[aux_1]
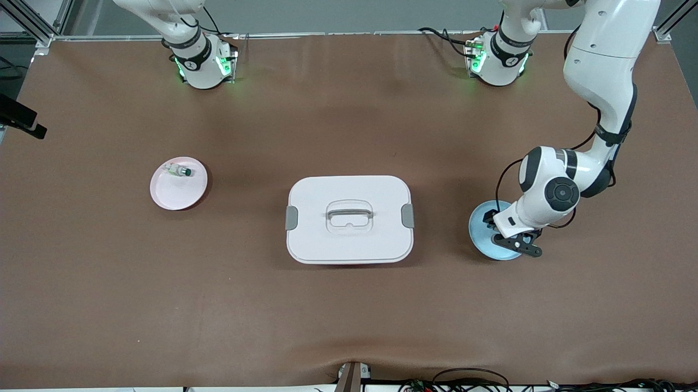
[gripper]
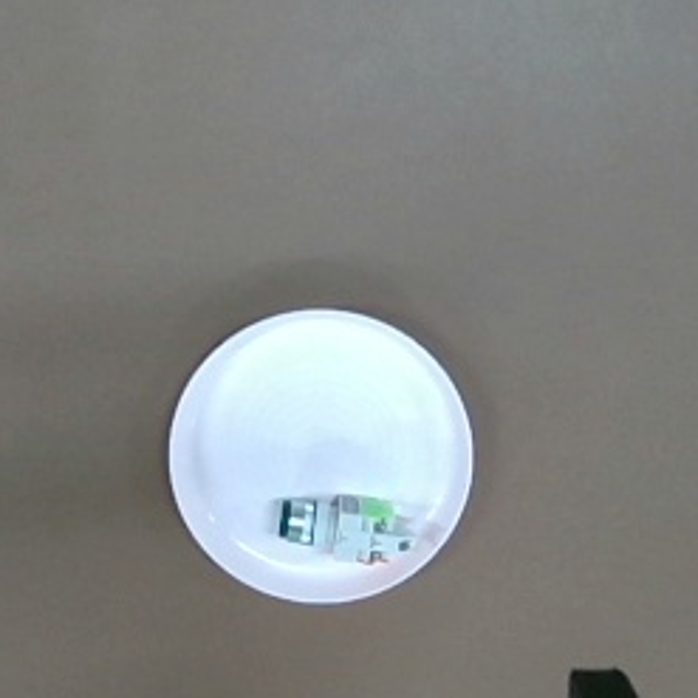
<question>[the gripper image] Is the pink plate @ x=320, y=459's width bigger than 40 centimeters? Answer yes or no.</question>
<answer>No</answer>
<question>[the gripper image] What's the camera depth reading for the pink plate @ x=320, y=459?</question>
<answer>67.5 centimeters</answer>
